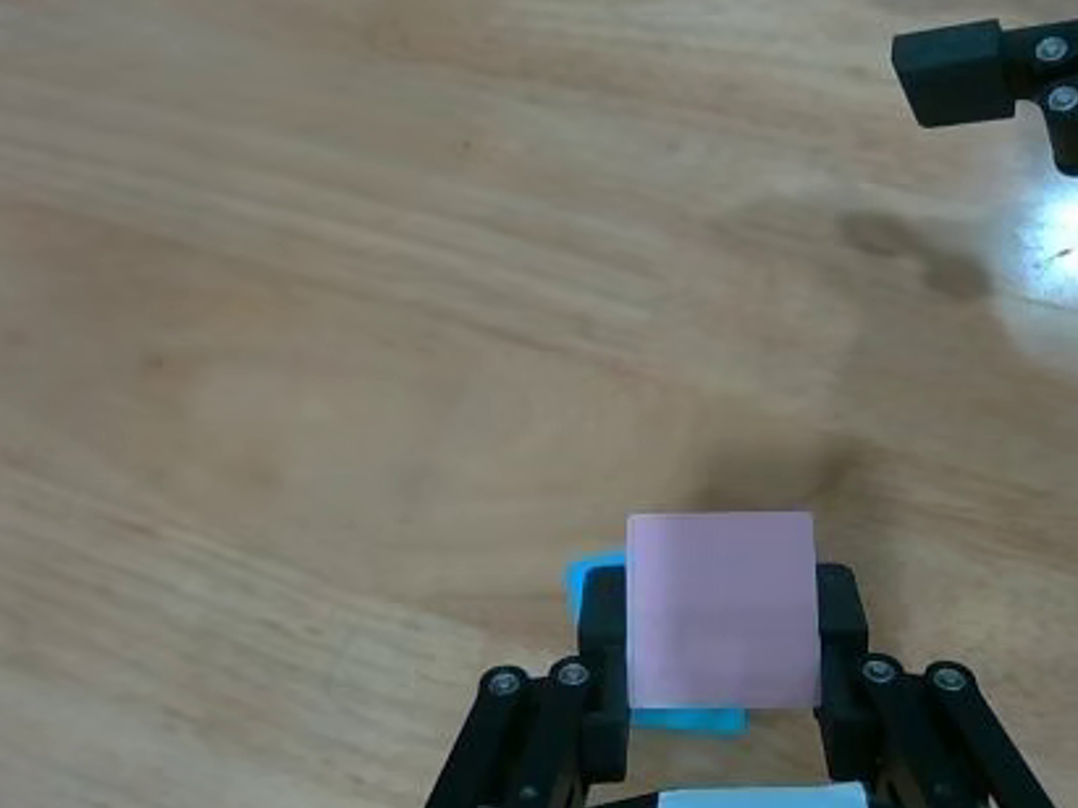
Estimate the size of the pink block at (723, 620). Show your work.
Actual span ~ 2.9 cm
Edges: (723, 515), (723, 707)
Apparent span = 707 - 515 = 192 px
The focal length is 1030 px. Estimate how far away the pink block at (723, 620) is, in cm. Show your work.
Depth = focal length * actual span / apparent span = 1030 * 2.9 / 192 = 15.6 cm
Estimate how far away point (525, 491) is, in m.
0.274
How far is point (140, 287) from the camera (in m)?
0.306
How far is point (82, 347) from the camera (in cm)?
30.0
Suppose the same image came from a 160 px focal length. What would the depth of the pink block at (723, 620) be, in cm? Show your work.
Depth = focal length * actual span / apparent span = 160 * 2.9 / 192 = 2.4 cm
